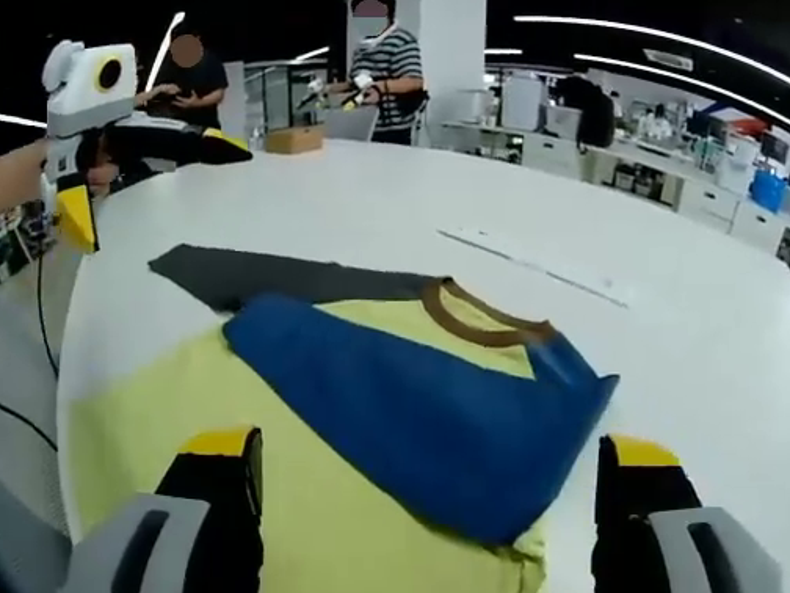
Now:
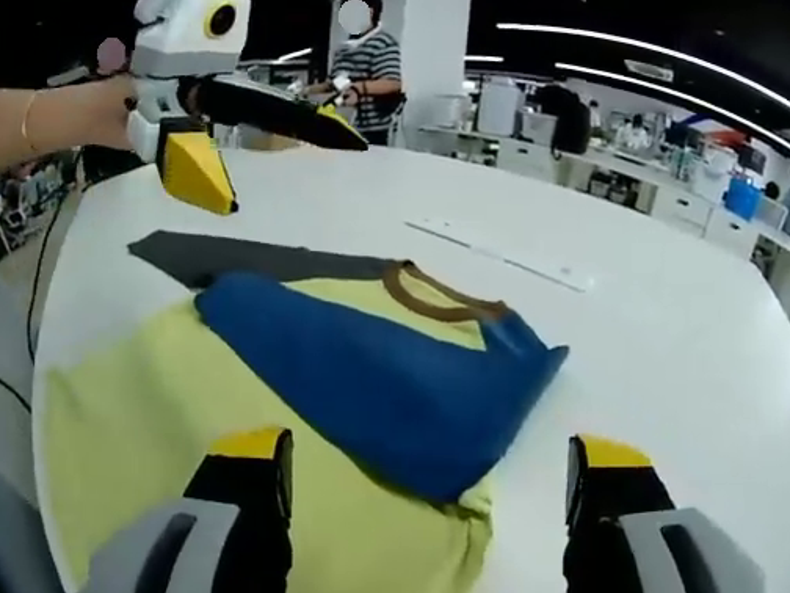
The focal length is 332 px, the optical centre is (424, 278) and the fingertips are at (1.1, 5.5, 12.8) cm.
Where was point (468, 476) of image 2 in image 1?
[522, 519]
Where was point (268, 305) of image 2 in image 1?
[302, 331]
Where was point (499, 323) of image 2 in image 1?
[546, 347]
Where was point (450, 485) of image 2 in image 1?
[504, 529]
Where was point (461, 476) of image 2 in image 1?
[515, 518]
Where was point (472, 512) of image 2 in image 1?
[526, 555]
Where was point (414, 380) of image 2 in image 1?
[464, 418]
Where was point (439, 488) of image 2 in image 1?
[492, 532]
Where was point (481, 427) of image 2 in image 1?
[534, 465]
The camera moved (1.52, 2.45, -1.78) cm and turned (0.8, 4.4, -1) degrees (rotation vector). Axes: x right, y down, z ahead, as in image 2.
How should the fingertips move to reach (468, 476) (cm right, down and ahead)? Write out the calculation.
Match in image 1: (522, 519)
Lens distortion: too large to triangulate
Depth by eye: about 15.7 cm
Right of the camera: about 2.4 cm
Down from the camera: about 10.8 cm
From the fingertips = (right, down, depth) - fingertips = (2.4, 10.8, 15.7) - (1.1, 5.5, 12.8) = (1.3, 5.3, 2.9) cm
Is that point where the fingertips would close? no
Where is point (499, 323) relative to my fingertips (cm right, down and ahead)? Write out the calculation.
Match in image 1: (546, 347)
Lens distortion: too large to triangulate
Depth by eye: about 29.4 cm
Right of the camera: about 6.8 cm
Down from the camera: about 4.1 cm
From the fingertips = (right, down, depth) - fingertips = (6.8, 4.1, 29.4) - (1.1, 5.5, 12.8) = (5.7, -1.4, 16.6) cm
Is that point where the fingertips would close? no
